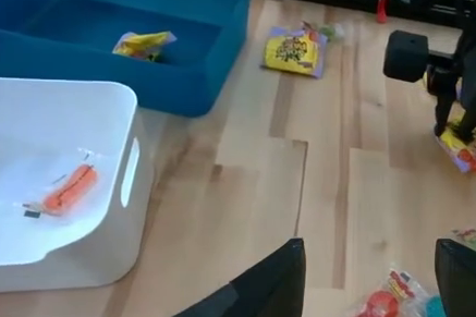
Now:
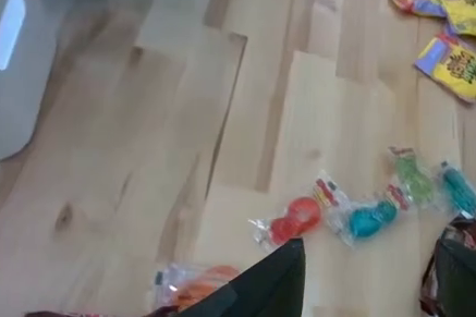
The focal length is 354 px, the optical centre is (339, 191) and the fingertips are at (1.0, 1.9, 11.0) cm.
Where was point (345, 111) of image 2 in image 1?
[404, 200]
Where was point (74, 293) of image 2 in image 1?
out of view
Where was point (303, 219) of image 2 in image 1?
[382, 313]
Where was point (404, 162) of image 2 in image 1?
[470, 244]
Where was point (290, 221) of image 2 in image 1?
out of view
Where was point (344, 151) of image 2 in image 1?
[410, 240]
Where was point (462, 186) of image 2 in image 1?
out of view
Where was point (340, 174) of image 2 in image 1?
[409, 264]
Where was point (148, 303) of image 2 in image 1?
out of view
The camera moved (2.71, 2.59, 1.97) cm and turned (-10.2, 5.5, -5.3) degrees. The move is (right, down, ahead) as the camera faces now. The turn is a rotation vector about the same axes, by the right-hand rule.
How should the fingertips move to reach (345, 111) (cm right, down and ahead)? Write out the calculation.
Same point in image 1: (404, 200)
Lens distortion: small
Corrected for the turn = (404, 200) rotated by (10.2, -5.5, 5.3) degrees = (372, 141)
Shift in y = 141 - 111 = 30 px
Pixels from centre = 141 - 191 = -50 px
Depth = (focal length * move down - pixels from centre * move ahead) / shift = (354 * 2.59 - (-50) * 1.97) / 30 = (916.86 - (-98.5)) / 30 = 1015.36 / 30 = 33.8 cm
Right of the camera = (x - centre x) * depth / focal length = (345 - 339) * 33.8 / 354 = 0.6 cm
Down from the camera = (y - centre y) * depth / focal length = (111 - 191) * 33.8 / 354 = -7.6 cm
From the fingertips = (right, down, depth) - fingertips = (0.6, -7.6, 33.8) - (1.0, 1.9, 11.0) = (-0.4, -9.5, 22.8) cm
If I closed now, would that point be between the fingertips? no
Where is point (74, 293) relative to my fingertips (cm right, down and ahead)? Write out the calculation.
Same point in image 1: out of view, so can't triangulate
Depth by eye ~ 21.7 cm
Right of the camera ~ -16.5 cm
Down from the camera ~ 6.3 cm
From the fingertips = (right, down, depth) - fingertips = (-16.5, 6.3, 21.7) - (1.0, 1.9, 11.0) = (-17.5, 4.4, 10.7) cm
If I closed now, would that point be between the fingertips? no
